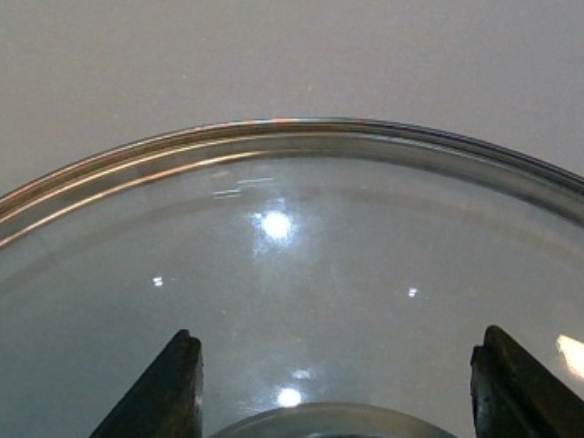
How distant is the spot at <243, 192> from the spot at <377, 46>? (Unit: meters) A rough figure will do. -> 0.07 m
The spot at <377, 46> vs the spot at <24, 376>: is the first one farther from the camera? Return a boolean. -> True
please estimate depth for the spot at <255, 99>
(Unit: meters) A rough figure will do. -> 0.20 m
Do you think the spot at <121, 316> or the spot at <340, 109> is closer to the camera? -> The spot at <121, 316>
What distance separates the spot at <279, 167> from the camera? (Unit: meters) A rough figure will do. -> 0.19 m
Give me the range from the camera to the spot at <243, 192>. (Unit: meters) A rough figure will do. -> 0.18 m
